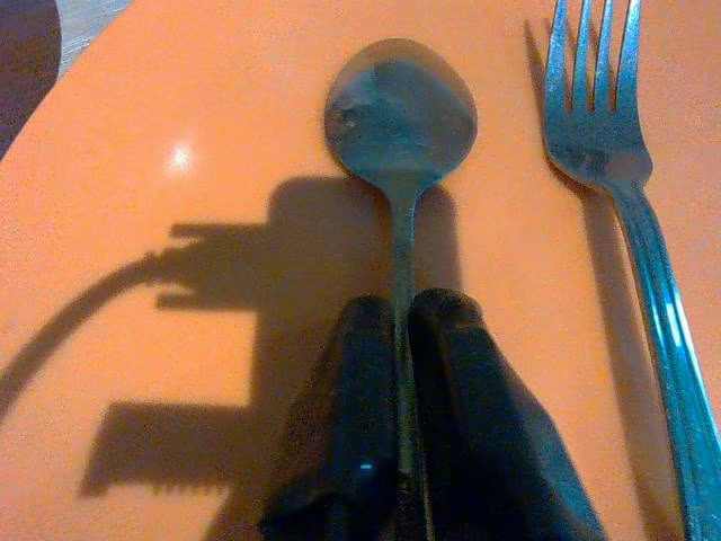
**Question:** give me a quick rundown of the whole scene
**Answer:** Two pieces of metal cutlery are seen from above against a smooth orange surface with a curved edge at the top left. Dark gripper fingers come in from the bottom of the view. A big shadow, including what looks like a cable and connector, falls across the left and middle.

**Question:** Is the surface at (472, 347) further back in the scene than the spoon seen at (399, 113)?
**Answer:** No

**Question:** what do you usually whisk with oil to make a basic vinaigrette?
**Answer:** vinegar

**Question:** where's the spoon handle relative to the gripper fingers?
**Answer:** between the two black fingers

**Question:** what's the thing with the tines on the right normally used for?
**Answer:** It's a fork, used for picking up and eating food.

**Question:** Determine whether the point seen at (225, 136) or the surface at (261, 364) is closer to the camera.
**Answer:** The surface at (261, 364)

